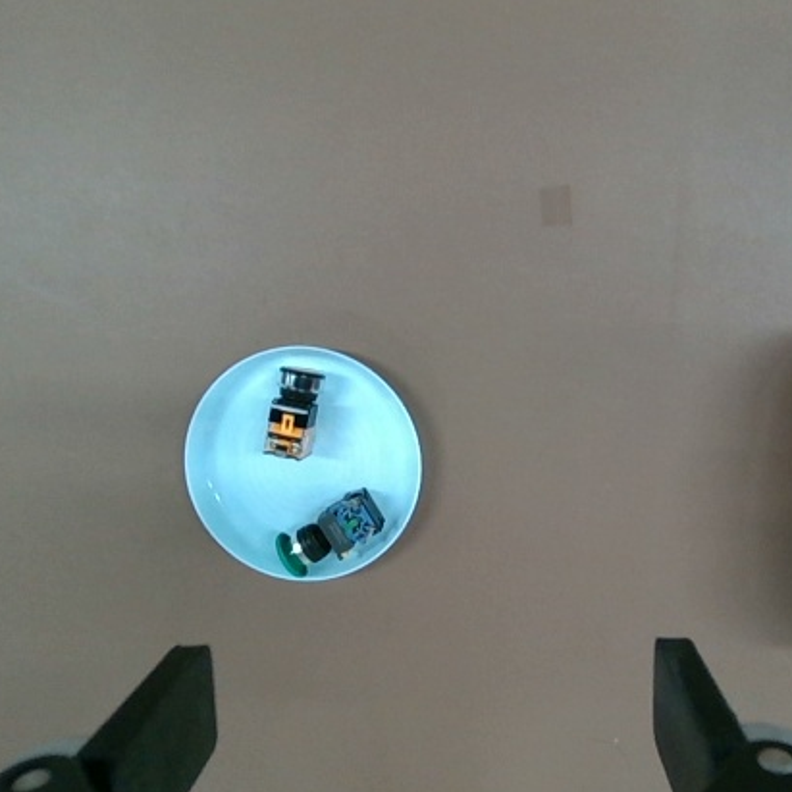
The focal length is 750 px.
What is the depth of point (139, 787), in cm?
11.7
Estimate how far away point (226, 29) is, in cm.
56.4
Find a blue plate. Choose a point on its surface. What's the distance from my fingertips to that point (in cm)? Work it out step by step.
Where the fingertips would meet: at (439, 658), depth ≈ 16.4 cm
Blue plate: at (251, 494), depth ≈ 59.5 cm
Forward = object depth − fingertip depth = 59.5 − 16.4 = 43.1 cm
Right of the fingertips ≈ -17.7 cm
Down from the fingertips ≈ 3.2 cm
Total distance = √(forward² + right² + down²) = √(43.1² + (-17.7)² + 3.2²) = 46.7 cm
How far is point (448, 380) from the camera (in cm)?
58.4
